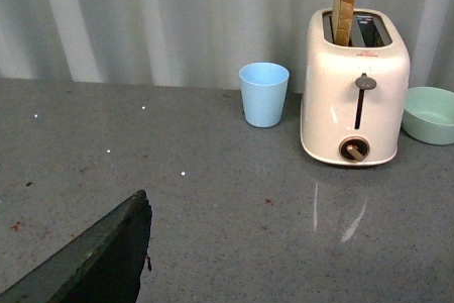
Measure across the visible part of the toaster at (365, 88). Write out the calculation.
Real size ~ 12.7 cm
Opposite edges: (305, 82), (405, 92)
Apparent size = sqrt((405 - 305)**2 + (92 - 82)**2) = 100 px
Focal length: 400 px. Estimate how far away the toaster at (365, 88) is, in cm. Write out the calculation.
Distance from the camera = focal length * real size / apparent size = 400 * 12.7 / 100 = 50.8 cm
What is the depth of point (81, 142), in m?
0.60
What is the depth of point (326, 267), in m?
0.42
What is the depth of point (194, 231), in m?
0.46
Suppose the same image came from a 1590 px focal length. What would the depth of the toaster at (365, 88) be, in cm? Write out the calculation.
Distance from the camera = focal length * real size / apparent size = 1590 * 12.7 / 100 = 201.9 cm
